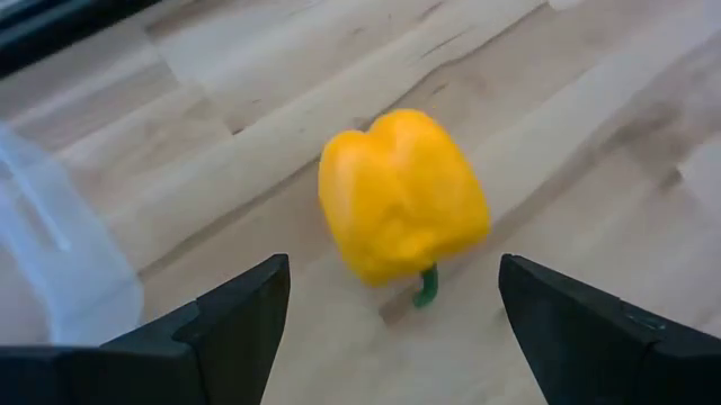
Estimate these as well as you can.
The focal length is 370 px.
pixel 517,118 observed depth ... 0.24 m.
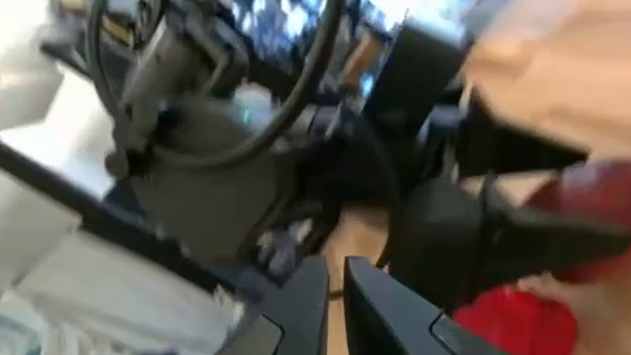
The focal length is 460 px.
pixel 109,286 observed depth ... 3.38 m.
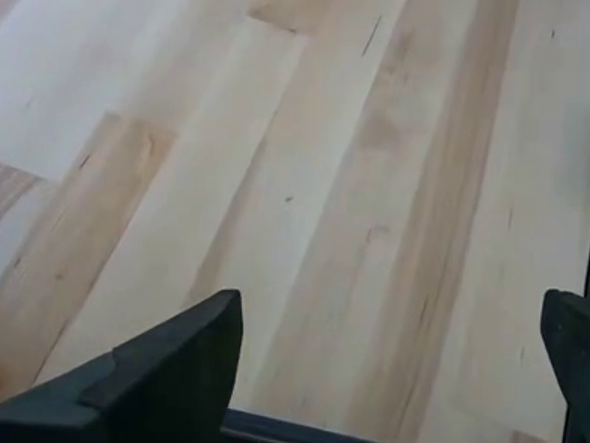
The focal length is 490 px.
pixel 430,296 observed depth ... 0.24 m.
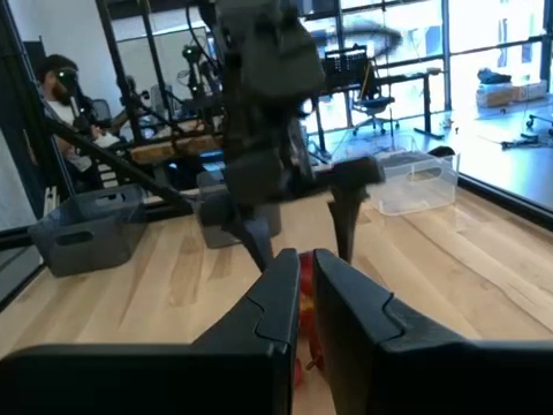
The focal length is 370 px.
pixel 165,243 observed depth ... 0.64 m.
